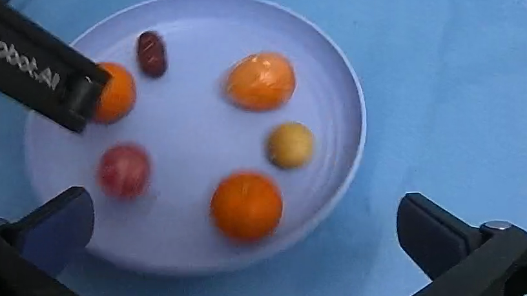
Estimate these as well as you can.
the red fruit at (122, 174) range from camera = 10 inches
depth of the blue cloth at (442, 14) = 14 inches
range to the orange fruit at (248, 200) = 9 inches
